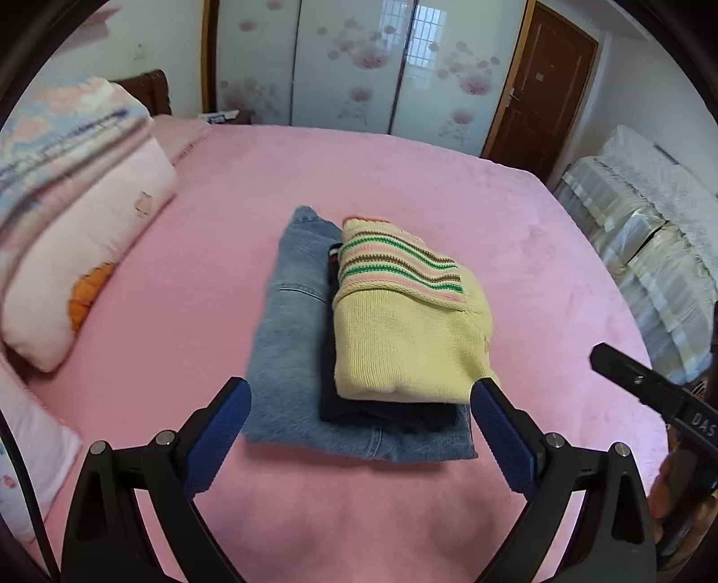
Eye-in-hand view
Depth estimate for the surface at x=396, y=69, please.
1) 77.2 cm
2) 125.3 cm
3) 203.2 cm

2

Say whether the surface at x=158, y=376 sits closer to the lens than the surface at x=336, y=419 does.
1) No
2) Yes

1

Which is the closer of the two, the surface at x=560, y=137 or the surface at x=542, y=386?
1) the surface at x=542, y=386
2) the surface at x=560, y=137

1

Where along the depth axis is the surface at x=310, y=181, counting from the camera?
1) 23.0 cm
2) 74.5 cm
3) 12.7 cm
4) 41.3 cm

2

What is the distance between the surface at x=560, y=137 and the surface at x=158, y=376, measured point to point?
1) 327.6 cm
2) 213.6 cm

1

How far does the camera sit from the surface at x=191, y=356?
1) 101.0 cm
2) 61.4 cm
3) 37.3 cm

3

